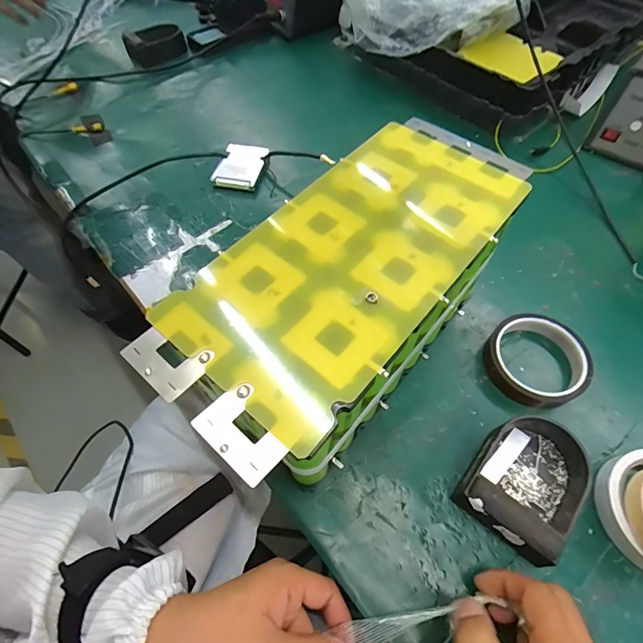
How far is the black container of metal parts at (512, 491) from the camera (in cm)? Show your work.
Endpoints: (566, 429), (498, 536)
Physical span ≈ 10.3 cm
Span in the image = √((566 − 498)² + (536 − 429)²) = 127 px
Focal length ≈ 380 px
Distance = focal length × physical span ÷ span in the image = 380 × 10.3 ÷ 127 = 30.8 cm
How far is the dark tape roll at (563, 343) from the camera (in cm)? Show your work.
Endpoints: (482, 362), (593, 362)
Physical span ≈ 10.8 cm
Span in the image = 593 − 482 = 111 px
Distance = focal length × physical span ÷ span in the image = 380 × 10.8 ÷ 111 = 37.0 cm
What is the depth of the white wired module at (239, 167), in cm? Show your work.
Endpoints: (247, 145), (230, 189)
Physical span ≈ 6.7 cm
Span in the image = √((247 − 230)² + (189 − 145)²) = 47 px
Distance = focal length × physical span ÷ span in the image = 380 × 6.7 ÷ 47 = 54.2 cm
